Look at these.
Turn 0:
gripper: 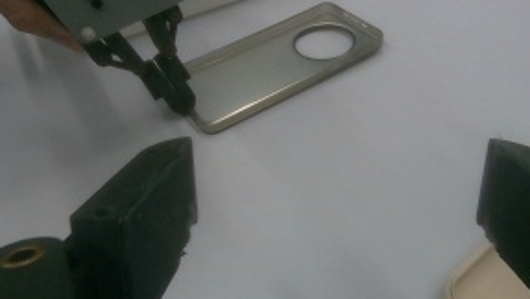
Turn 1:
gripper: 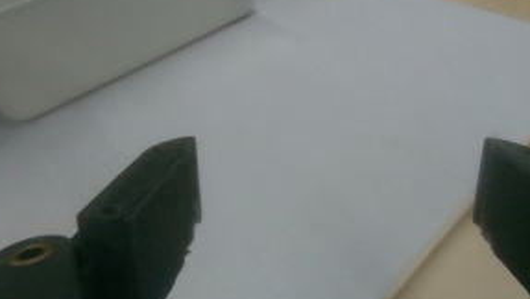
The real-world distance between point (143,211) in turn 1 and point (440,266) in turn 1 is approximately 17.4 cm.
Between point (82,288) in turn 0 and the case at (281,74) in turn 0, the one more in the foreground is point (82,288) in turn 0.
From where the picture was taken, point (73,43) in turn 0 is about 23.6 cm away.
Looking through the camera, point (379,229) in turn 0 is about 21.3 cm away.
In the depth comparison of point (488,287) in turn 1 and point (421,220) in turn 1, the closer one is point (488,287) in turn 1.
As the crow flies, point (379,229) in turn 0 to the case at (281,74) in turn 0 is 15.1 cm.
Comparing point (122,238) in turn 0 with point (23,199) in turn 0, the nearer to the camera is point (122,238) in turn 0.
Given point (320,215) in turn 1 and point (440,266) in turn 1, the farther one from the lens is point (320,215) in turn 1.
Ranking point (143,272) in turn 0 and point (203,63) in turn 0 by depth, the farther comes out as point (203,63) in turn 0.
